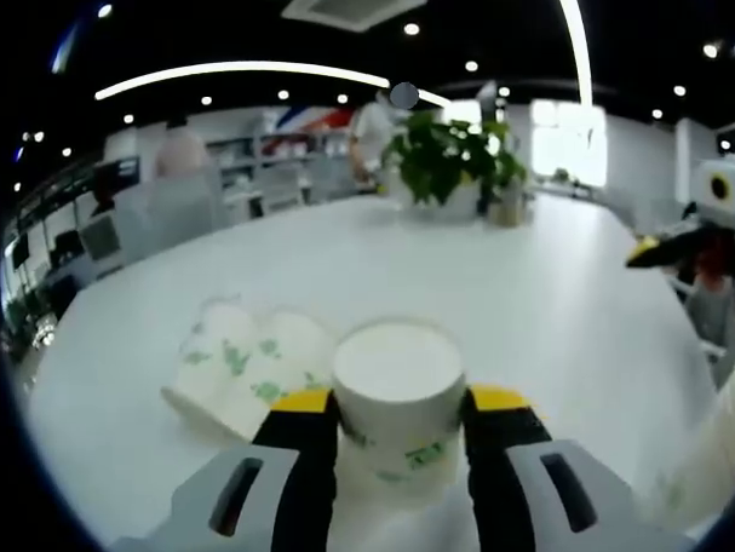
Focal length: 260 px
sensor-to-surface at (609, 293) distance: 24.9 cm.
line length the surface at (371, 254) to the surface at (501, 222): 38.1 cm.
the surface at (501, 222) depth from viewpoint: 59.0 cm.
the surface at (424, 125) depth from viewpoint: 52.2 cm.
